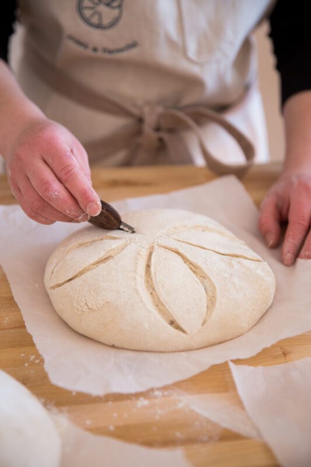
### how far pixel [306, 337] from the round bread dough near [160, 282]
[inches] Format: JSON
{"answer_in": 6.4}

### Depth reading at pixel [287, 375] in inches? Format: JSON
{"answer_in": 24.7}

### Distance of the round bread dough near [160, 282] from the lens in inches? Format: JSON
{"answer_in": 26.6}

